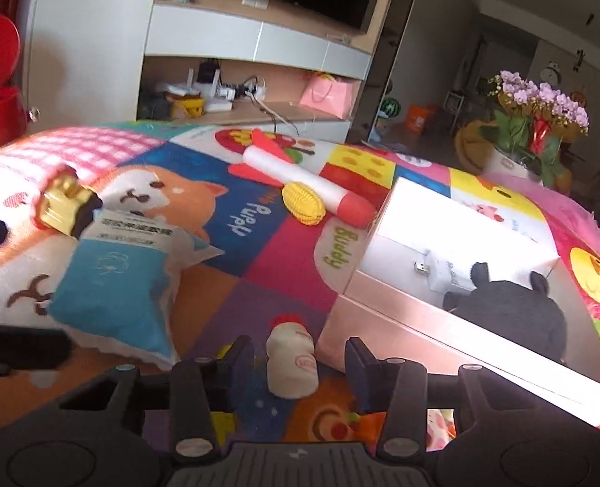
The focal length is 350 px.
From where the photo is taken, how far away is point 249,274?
256 mm

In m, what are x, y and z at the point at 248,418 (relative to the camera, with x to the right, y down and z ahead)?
(-0.026, 0.087, 0.159)

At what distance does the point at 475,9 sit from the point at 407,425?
5956 millimetres

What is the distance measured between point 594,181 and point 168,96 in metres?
4.10

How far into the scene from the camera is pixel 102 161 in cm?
34.3

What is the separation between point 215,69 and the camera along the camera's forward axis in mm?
1657

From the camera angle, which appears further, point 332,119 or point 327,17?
point 332,119

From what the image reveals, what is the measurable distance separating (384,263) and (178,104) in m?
1.37

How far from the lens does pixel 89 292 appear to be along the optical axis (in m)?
0.15

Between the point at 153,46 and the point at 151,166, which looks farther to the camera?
the point at 153,46

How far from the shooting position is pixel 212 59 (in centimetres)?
161.2

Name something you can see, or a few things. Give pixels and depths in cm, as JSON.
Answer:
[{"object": "pink box", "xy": [458, 335], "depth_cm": 15.9}, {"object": "small white bottle", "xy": [293, 365], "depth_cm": 16.9}, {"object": "black plush", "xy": [510, 306], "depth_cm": 19.5}]

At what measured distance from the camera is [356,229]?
363 millimetres

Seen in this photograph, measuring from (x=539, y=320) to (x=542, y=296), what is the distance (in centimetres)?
2.3

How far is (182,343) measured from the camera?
0.19 metres

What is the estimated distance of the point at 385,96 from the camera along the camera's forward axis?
2784 millimetres

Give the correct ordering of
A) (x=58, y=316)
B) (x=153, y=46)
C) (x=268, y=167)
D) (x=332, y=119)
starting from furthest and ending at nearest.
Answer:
(x=332, y=119) → (x=153, y=46) → (x=268, y=167) → (x=58, y=316)

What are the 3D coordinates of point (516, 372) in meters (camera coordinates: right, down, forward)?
(0.116, 0.067, 0.153)
